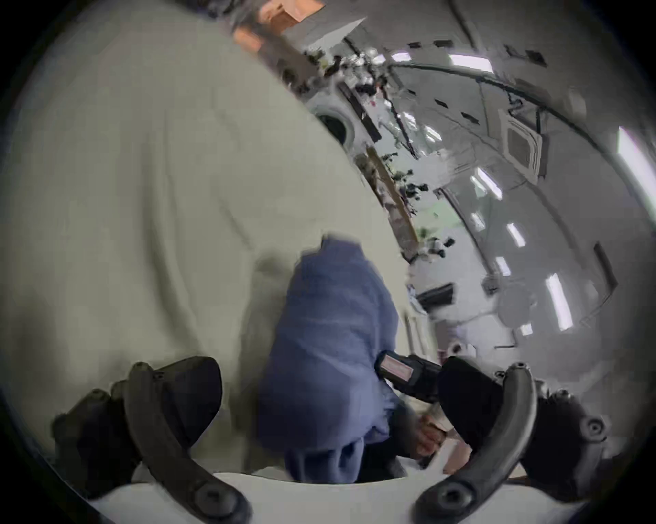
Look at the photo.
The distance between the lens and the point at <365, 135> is 124.1 cm.
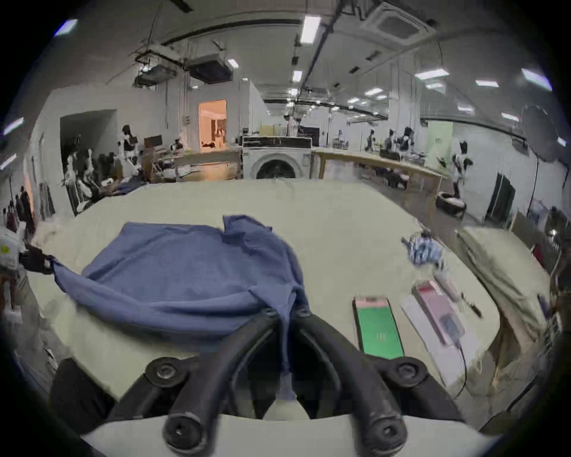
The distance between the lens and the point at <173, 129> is 434.2 cm.
